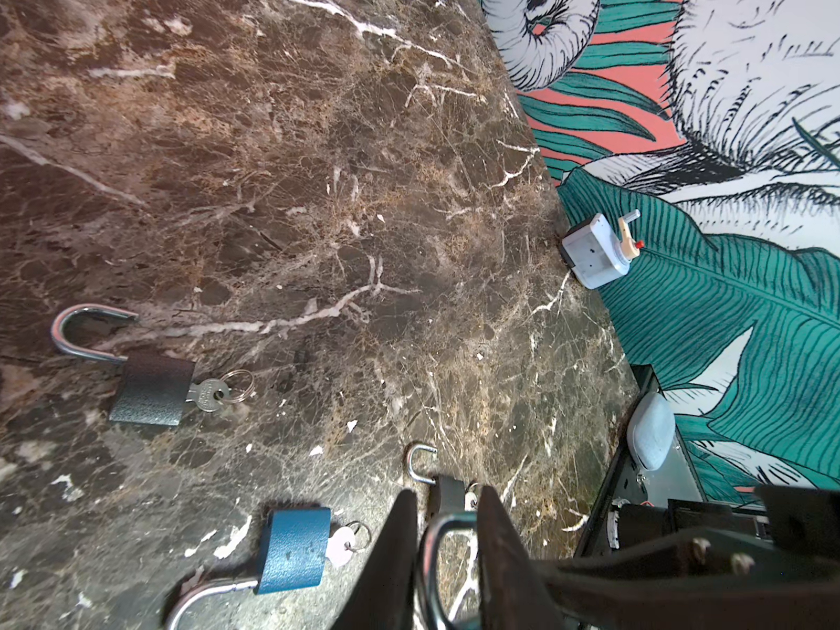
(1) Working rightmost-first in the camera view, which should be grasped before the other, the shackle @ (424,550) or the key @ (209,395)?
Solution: the shackle
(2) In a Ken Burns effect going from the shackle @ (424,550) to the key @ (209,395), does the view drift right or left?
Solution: left
